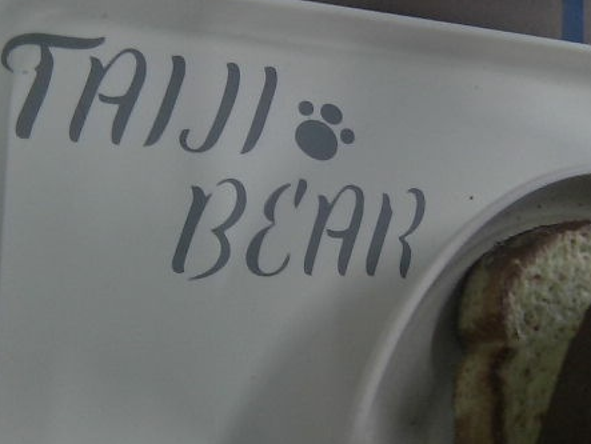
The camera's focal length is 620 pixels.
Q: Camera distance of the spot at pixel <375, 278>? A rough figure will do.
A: Its depth is about 20 cm.
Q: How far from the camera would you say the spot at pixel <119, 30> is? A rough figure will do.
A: Somewhere near 18 cm.
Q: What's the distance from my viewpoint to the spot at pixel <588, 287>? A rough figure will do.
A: Maybe 18 cm.
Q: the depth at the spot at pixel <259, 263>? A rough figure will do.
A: I'd estimate 19 cm.
